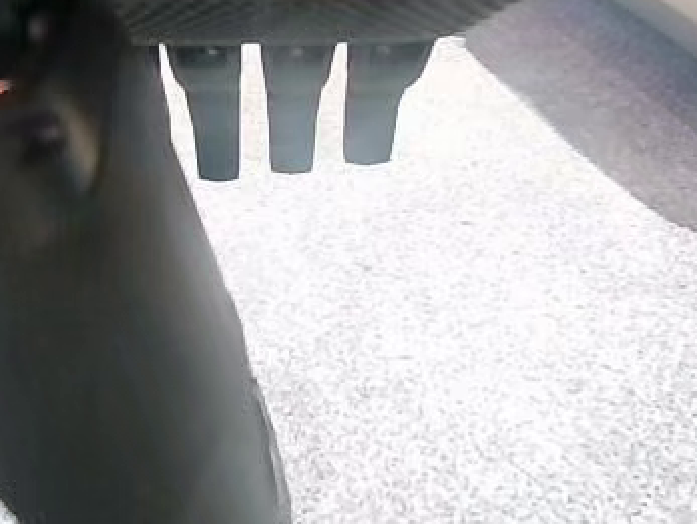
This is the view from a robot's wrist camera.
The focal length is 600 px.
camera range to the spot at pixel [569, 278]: 21.1 in
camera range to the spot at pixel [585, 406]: 18.9 in
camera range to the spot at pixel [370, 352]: 19.0 in
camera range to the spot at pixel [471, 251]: 21.1 in
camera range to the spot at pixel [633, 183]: 23.4 in
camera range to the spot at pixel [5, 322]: 2.3 in
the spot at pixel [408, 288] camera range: 20.2 in
